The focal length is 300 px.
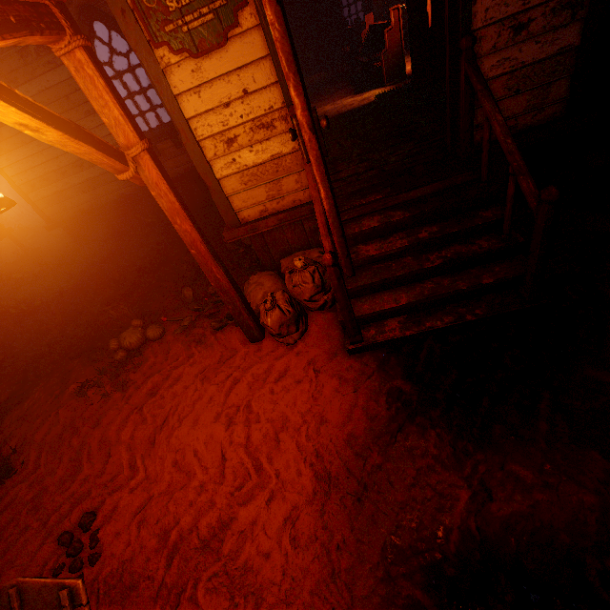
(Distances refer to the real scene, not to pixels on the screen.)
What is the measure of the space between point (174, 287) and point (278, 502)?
4.16m

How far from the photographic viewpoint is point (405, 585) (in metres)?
1.81

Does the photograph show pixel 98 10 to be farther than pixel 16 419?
Yes

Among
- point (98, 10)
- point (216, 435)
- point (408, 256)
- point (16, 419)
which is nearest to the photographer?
point (216, 435)

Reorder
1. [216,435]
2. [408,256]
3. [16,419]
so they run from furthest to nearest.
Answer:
1. [16,419]
2. [408,256]
3. [216,435]

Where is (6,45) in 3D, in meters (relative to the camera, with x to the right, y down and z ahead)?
(-1.51, -1.31, 1.54)

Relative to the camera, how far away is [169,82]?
9.66 ft

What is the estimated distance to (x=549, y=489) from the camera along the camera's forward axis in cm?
191

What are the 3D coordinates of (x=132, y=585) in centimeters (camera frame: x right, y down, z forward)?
(-127, 208, 226)

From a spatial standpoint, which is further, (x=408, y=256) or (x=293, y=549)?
(x=408, y=256)

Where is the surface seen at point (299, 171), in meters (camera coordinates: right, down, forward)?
(-0.06, -1.55, 3.52)

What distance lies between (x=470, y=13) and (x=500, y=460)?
358cm

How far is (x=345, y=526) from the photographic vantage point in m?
2.09

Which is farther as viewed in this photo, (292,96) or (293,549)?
(293,549)

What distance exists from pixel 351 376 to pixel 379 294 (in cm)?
90

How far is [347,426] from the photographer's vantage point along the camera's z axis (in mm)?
2594

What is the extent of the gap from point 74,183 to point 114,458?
723 centimetres

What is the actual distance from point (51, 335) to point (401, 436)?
19.8 ft

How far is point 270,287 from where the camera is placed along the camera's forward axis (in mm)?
3914

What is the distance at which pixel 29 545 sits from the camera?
2738 millimetres

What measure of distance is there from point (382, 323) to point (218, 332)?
7.10ft

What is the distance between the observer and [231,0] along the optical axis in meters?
2.56

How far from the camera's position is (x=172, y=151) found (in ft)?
23.0
